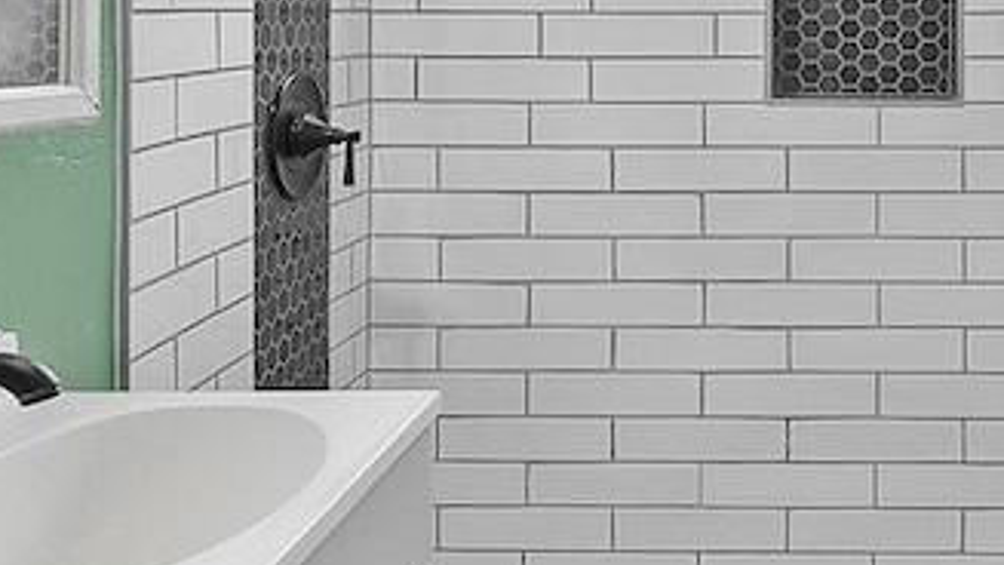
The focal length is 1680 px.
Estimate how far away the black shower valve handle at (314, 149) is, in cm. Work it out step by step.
Edge pixels: (275, 127), (356, 158)
Actual size: about 14.0 cm
Apparent size = sqrt((356 - 275)^2 + (158 - 127)^2) = 87 px
Distance from the camera = focal length * actual size / apparent size = 1680 * 14.0 / 87 = 270.3 cm
